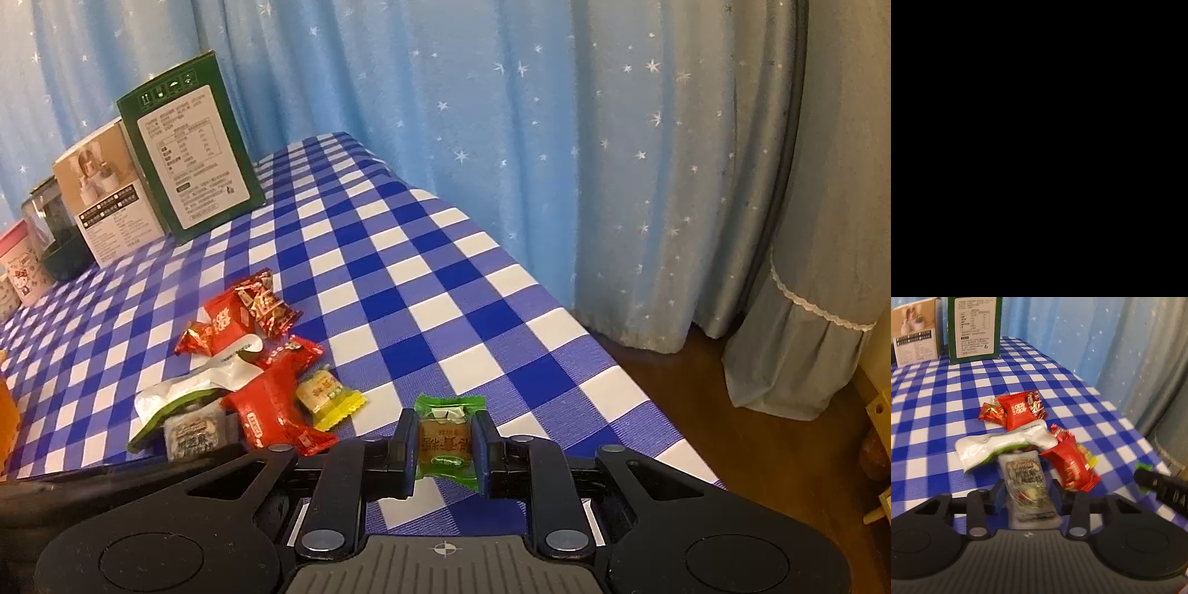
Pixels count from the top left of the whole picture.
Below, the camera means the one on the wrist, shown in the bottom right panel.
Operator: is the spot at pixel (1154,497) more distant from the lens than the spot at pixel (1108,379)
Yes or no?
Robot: no
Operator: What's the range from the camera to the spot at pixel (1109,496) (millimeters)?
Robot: 90 mm
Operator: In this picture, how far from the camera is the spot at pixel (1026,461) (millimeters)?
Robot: 171 mm
